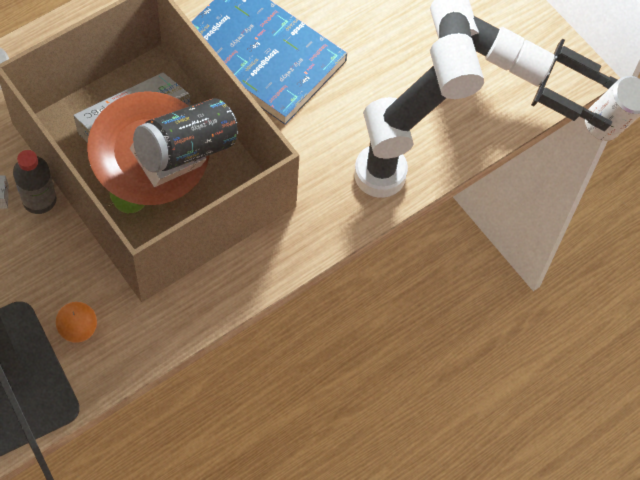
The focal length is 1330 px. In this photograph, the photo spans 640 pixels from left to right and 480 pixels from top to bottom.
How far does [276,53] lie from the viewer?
2.289m

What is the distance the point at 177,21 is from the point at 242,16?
7.14 inches

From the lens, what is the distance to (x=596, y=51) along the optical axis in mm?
2351

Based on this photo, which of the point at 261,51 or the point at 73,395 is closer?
the point at 73,395

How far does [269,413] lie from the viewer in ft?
9.657

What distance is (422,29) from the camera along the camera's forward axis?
2.358 m

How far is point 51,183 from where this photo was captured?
83.44 inches

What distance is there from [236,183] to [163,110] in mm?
170

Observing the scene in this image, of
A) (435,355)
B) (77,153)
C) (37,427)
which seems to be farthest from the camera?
(435,355)

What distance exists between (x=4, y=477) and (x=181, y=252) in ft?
1.394

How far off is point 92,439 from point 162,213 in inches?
35.63

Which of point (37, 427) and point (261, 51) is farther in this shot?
point (261, 51)

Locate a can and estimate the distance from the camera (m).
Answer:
[617, 108], 2.120 m

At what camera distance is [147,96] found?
2149 millimetres

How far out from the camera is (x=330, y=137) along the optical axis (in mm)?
2250

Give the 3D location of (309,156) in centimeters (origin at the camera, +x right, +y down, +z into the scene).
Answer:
(-1.8, -14.0, 223.2)

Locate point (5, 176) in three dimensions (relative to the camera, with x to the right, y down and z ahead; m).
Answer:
(-0.508, -0.103, 2.150)

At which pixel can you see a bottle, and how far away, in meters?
(34, 183), 2.076 meters

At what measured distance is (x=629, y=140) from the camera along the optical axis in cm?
330.2
